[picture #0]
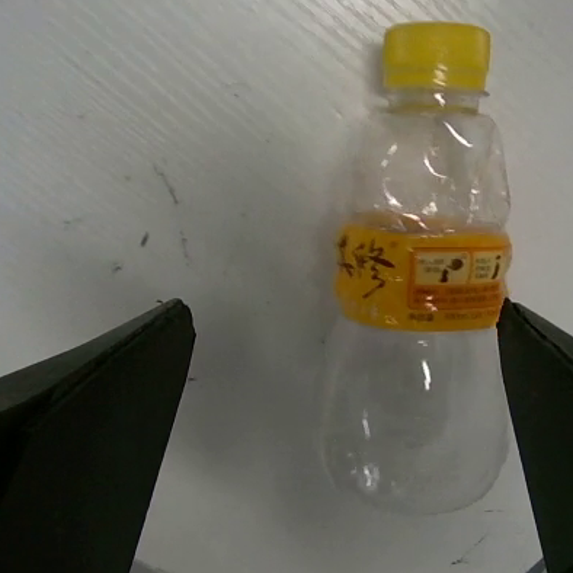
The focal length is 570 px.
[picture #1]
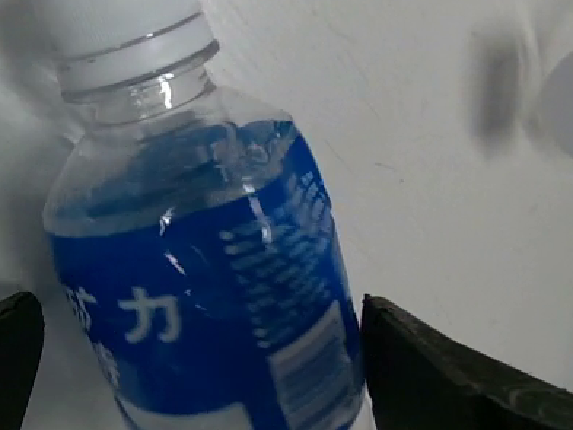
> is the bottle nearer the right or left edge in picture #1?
left
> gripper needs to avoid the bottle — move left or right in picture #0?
left
